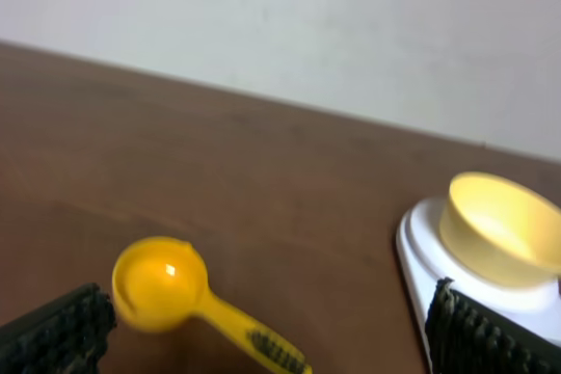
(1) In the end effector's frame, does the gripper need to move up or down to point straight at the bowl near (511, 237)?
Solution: Down
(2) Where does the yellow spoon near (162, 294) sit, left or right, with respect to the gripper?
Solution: Left
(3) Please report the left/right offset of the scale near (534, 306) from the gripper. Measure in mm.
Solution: 225mm to the right
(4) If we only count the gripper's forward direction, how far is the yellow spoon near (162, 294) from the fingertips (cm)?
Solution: 12.1cm
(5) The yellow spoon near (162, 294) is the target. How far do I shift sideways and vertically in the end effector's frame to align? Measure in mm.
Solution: 83mm to the left, then 112mm down
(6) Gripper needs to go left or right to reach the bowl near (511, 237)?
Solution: Right
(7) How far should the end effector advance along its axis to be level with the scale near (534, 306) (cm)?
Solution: 14.3cm
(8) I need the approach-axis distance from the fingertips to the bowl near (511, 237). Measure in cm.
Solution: 21.0cm
